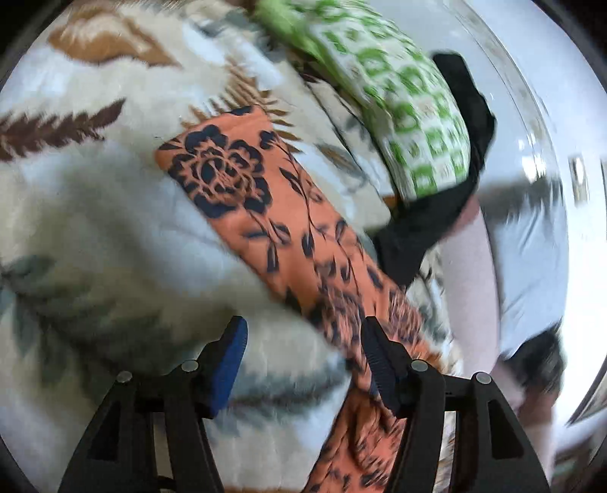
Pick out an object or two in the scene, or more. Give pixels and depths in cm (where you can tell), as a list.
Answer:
- green-and-white pillow [414,125]: 25.0 cm
- black garment [429,224]: 32.1 cm
- blanket [95,228]

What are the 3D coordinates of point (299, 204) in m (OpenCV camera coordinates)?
(-0.002, -0.045, 0.182)

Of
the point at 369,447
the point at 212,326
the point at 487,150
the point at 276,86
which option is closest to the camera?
the point at 212,326

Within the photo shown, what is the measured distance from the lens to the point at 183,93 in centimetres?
12.3

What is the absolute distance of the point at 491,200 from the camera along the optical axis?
555 mm

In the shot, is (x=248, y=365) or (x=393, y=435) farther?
(x=393, y=435)

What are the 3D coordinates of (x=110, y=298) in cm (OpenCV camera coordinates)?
(-8.6, 1.7, 7.7)

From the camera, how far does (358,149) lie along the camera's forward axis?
0.974 feet

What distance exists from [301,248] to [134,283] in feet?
0.368

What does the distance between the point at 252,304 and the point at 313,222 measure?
0.088 metres

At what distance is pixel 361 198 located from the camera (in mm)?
285

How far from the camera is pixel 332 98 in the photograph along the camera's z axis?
269mm

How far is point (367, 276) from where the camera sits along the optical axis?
219 millimetres

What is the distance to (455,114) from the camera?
0.837ft

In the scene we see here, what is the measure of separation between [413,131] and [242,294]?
29.7cm

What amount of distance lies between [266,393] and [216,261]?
84 mm

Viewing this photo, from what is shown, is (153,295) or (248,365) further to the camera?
(248,365)

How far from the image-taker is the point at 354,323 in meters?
0.165
